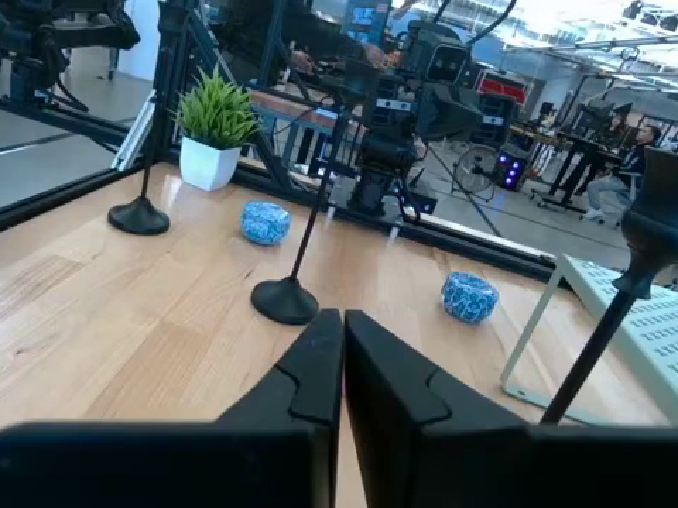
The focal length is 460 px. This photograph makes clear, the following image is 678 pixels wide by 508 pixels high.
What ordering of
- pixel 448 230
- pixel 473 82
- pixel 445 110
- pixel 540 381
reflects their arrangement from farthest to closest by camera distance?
pixel 448 230 → pixel 473 82 → pixel 445 110 → pixel 540 381

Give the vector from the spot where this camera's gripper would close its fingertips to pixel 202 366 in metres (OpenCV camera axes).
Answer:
(-0.104, 0.066, 0.227)

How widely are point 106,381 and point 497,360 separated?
1.223ft

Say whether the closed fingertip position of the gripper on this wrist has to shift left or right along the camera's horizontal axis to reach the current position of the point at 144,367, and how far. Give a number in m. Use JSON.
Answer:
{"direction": "left", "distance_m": 0.140}

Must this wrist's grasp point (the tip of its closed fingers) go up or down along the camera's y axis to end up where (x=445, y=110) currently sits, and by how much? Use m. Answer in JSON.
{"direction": "up", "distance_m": 0.184}

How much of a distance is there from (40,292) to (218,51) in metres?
0.485

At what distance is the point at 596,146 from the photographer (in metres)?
4.720

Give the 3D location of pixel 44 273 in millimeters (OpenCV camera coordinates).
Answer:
(-253, 16, 374)

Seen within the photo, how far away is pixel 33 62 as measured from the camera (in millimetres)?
690

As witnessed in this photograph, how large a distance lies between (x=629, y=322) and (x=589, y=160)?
202.09 inches

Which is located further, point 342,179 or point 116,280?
point 342,179

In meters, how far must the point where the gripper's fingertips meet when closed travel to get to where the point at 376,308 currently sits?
0.401

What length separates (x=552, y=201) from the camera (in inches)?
201.58

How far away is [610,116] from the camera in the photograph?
4.614 metres

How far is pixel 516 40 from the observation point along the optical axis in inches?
180.07

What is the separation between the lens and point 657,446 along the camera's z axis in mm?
36

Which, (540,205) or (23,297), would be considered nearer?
(23,297)

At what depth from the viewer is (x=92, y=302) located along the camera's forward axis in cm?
35.8

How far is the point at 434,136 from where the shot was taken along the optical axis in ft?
1.829

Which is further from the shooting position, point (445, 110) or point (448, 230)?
point (448, 230)

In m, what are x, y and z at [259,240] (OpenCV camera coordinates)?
(-0.098, -0.016, 0.556)

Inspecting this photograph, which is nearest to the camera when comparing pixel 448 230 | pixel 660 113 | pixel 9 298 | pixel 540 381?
pixel 9 298

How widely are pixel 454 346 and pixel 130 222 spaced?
0.372m

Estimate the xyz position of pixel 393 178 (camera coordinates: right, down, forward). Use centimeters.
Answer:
(8.5, -12.0, 73.5)

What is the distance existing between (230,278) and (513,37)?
4.967 m

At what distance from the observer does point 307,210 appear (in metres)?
0.738

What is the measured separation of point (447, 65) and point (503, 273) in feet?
1.126
